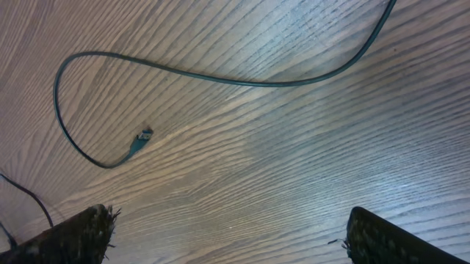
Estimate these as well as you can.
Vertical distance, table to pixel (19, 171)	0 millimeters
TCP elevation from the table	147 millimeters
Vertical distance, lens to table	216 millimeters
